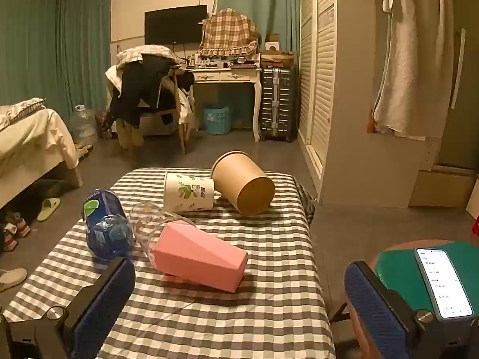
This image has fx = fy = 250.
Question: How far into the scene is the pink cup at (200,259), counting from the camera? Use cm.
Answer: The estimated depth of the pink cup at (200,259) from the camera is 25.9 centimeters.

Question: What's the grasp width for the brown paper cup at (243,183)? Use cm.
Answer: Width-wise, the brown paper cup at (243,183) comes in at 7.6 centimeters.

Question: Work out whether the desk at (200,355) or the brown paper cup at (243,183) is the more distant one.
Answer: Between the desk and the brown paper cup at (243,183), the more distant from the lens is the brown paper cup.

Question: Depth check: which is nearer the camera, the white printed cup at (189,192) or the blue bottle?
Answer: In this photo, of the white printed cup at (189,192) and the blue bottle, the one closer to the camera is the blue bottle.

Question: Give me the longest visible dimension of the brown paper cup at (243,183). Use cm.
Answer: The longest measurement of the brown paper cup at (243,183) is around 12.0 centimeters.

